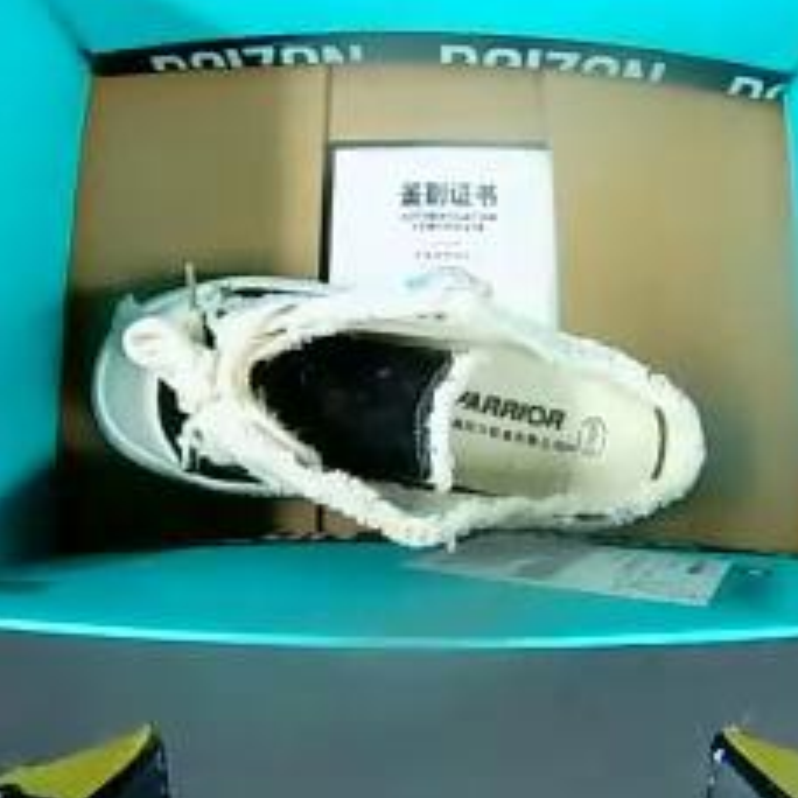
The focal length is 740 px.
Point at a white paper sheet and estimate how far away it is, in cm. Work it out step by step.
Location: (442, 204)
Edges: (327, 234), (554, 234)
Apparent size = 554 - 327 = 227 px
Physical size ≈ 11.2 cm
Distance = focal length · physical size / apparent size = 740 · 11.2 / 227 = 36.5 cm
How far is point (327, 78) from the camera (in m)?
0.34
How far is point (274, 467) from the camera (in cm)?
25.3
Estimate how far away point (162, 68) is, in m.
0.33
